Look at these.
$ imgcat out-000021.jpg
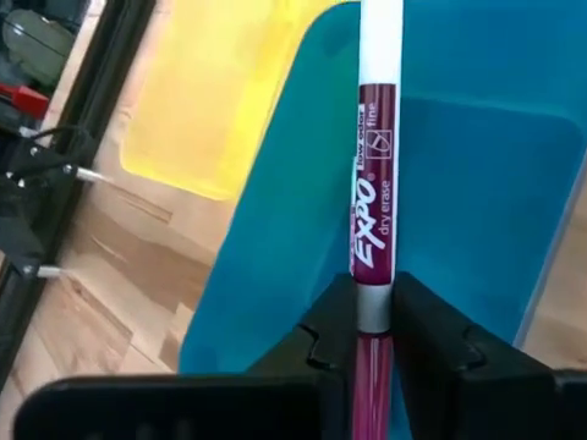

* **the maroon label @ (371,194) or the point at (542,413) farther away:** The maroon label @ (371,194).
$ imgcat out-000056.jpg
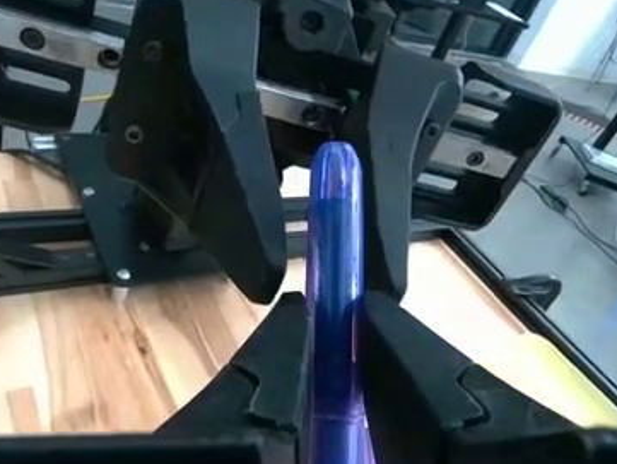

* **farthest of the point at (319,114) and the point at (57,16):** The point at (319,114).
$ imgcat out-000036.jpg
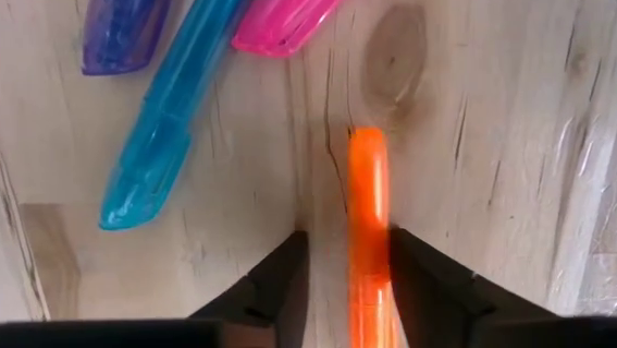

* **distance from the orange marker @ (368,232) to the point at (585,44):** 60 mm.
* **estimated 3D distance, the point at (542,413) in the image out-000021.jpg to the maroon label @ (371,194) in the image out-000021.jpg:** 63 mm.
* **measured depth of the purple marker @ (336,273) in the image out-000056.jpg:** 94 mm.
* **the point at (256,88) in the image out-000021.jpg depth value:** 300 mm.
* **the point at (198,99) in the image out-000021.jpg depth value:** 284 mm.
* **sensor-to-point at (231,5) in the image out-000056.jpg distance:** 134 mm.
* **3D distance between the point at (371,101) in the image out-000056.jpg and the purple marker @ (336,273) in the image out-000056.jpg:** 58 mm.
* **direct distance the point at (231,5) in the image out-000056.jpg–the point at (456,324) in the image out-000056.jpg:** 489 mm.
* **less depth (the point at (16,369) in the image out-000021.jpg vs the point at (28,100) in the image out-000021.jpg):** The point at (16,369) in the image out-000021.jpg.
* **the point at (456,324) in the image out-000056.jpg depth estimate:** 568 mm.
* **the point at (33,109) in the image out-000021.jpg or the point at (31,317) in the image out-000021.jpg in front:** The point at (31,317) in the image out-000021.jpg.
